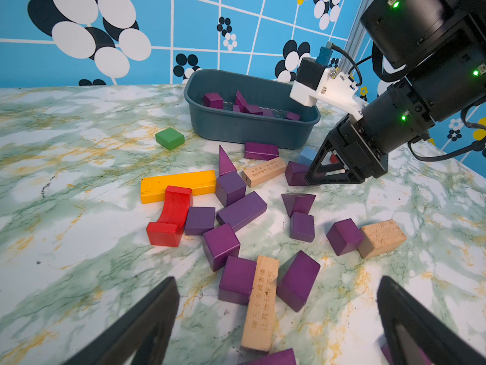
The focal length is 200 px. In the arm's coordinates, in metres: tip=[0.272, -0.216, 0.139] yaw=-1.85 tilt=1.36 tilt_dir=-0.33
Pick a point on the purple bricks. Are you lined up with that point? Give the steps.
Purple bricks: at (241, 210)
Where the gripper would land, going straight down: (243, 352)
Offset right in the image: about -0.017 m
Offset up in the image: about 0.132 m
Image right, in the arm's axes = (cos(yaw), sin(yaw)) = (cos(-1.85), sin(-1.85)) = (-0.276, -0.961)
Image up, in the arm's axes = (-sin(yaw), cos(yaw)) = (0.961, -0.276)
Move = offset right * image right + offset up * image up = -0.017 * (-0.276, -0.961) + 0.132 * (0.961, -0.276) = (0.132, -0.020) m
Target = tip + move = (0.272, -0.216) + (0.132, -0.020) = (0.404, -0.236) m
Length of the move = sqrt(0.132^2 + (-0.020)^2) = 0.134 m
Lined up (within 0.02 m)? 0.134 >= 0.02, so no
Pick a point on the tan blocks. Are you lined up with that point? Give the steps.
Tan blocks: at (259, 303)
Where the gripper would land, going straight down: (243, 352)
Offset right in the image: about 0.012 m
Offset up in the image: about 0.034 m
Image right, in the arm's axes = (cos(yaw), sin(yaw)) = (cos(-1.85), sin(-1.85)) = (-0.276, -0.961)
Image up, in the arm's axes = (-sin(yaw), cos(yaw)) = (0.961, -0.276)
Move = offset right * image right + offset up * image up = 0.012 * (-0.276, -0.961) + 0.034 * (0.961, -0.276) = (0.029, -0.021) m
Target = tip + move = (0.272, -0.216) + (0.029, -0.021) = (0.301, -0.237) m
Length of the move = sqrt(0.029^2 + (-0.021)^2) = 0.036 m
Lined up (within 0.02 m)? 0.036 >= 0.02, so no
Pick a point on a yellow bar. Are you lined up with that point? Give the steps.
Yellow bar: at (178, 181)
Where the gripper would land, going straight down: (243, 352)
Offset right in the image: about -0.105 m
Offset up in the image: about 0.161 m
Image right, in the arm's axes = (cos(yaw), sin(yaw)) = (cos(-1.85), sin(-1.85)) = (-0.276, -0.961)
Image up, in the arm's axes = (-sin(yaw), cos(yaw)) = (0.961, -0.276)
Move = offset right * image right + offset up * image up = -0.105 * (-0.276, -0.961) + 0.161 * (0.961, -0.276) = (0.184, 0.056) m
Target = tip + move = (0.272, -0.216) + (0.184, 0.056) = (0.456, -0.160) m
Length of the move = sqrt(0.184^2 + 0.056^2) = 0.192 m
Lined up (within 0.02 m)? 0.192 >= 0.02, so no
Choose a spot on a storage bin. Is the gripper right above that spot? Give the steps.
Storage bin: at (247, 132)
Where the gripper would land, going straight down: (243, 352)
Offset right in the image: about -0.027 m
Offset up in the image: about 0.276 m
Image right, in the arm's axes = (cos(yaw), sin(yaw)) = (cos(-1.85), sin(-1.85)) = (-0.276, -0.961)
Image up, in the arm's axes = (-sin(yaw), cos(yaw)) = (0.961, -0.276)
Move = offset right * image right + offset up * image up = -0.027 * (-0.276, -0.961) + 0.276 * (0.961, -0.276) = (0.273, -0.050) m
Target = tip + move = (0.272, -0.216) + (0.273, -0.050) = (0.545, -0.266) m
Length of the move = sqrt(0.273^2 + (-0.050)^2) = 0.278 m
Lined up (within 0.02 m)? 0.278 >= 0.02, so no
